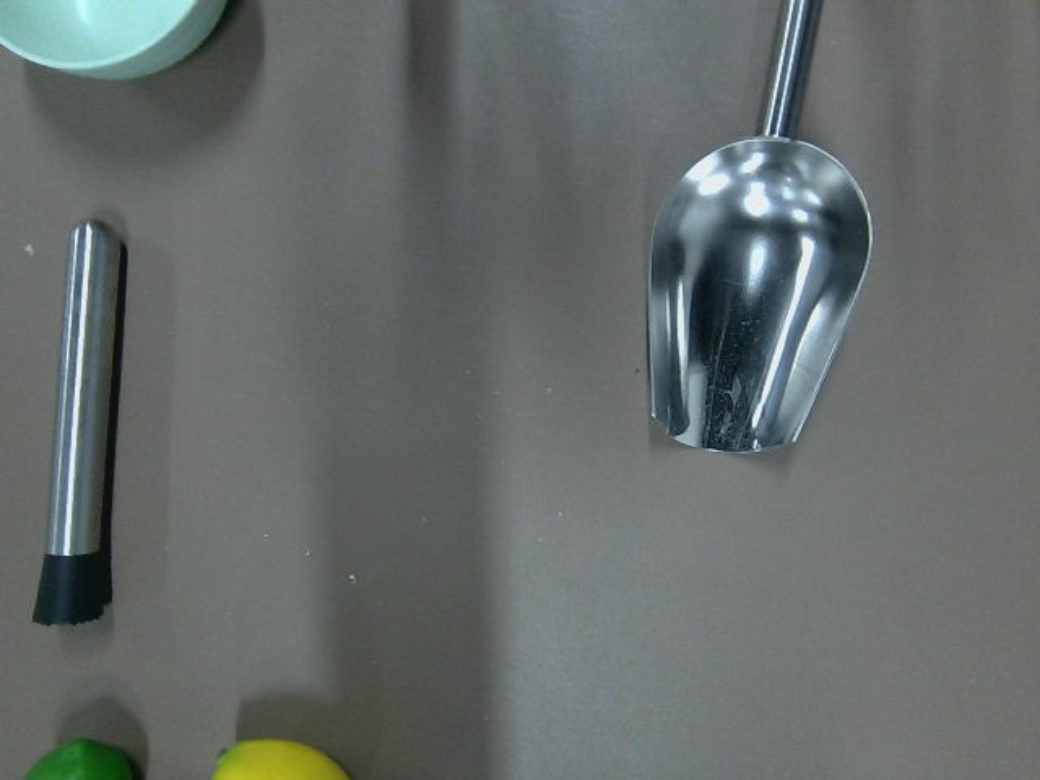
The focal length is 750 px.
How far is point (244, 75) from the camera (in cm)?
39.7
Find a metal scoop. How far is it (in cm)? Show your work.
Pixel: (759, 255)
Edges: (672, 193), (867, 262)
Apparent span = √((867 - 672)² + (262 - 193)²) = 207 px
Physical span ≈ 9.1 cm
Distance = focal length · physical span / apparent span = 750 · 9.1 / 207 = 33.0 cm
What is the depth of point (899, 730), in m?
0.367
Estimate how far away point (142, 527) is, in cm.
40.0
